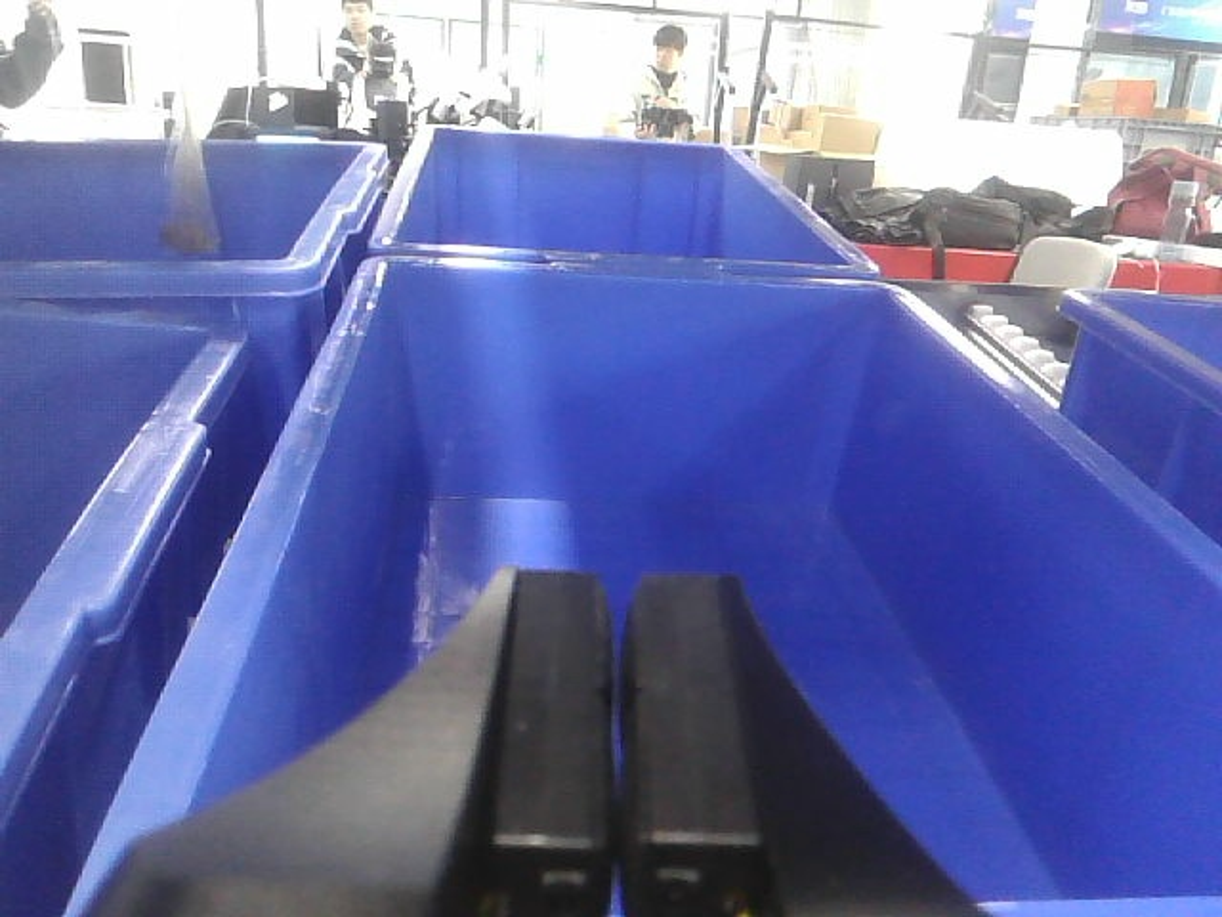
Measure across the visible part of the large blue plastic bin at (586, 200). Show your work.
Real size ≈ 35.0 cm
Endpoints: (391, 189), (816, 215)
Size in the image = √((816 - 391)² + (215 - 189)²) = 426 px
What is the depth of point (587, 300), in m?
0.609
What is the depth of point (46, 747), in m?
0.251
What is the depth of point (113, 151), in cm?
78.4
